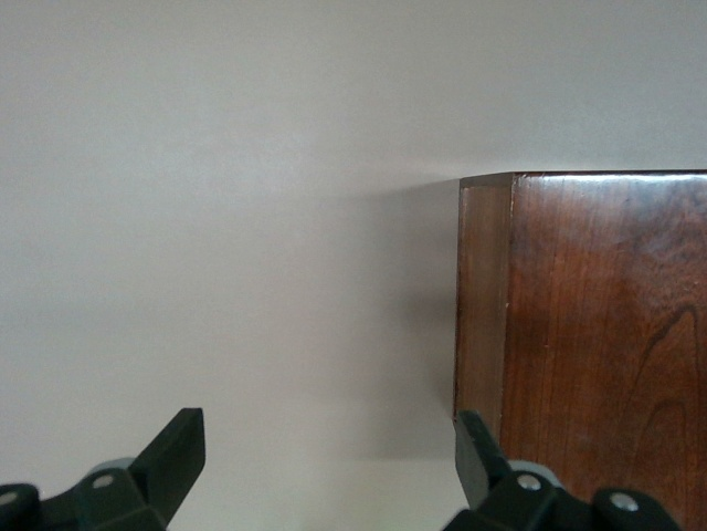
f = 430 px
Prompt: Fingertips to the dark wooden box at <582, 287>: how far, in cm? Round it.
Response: The Euclidean distance from the gripper fingertips to the dark wooden box at <582, 287> is 29 cm.

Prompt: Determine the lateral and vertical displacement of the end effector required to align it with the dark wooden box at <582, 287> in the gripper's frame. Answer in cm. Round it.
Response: To center the dark wooden box at <582, 287> on the tool axis, the gripper moves 21 cm to the right and 3 cm up.

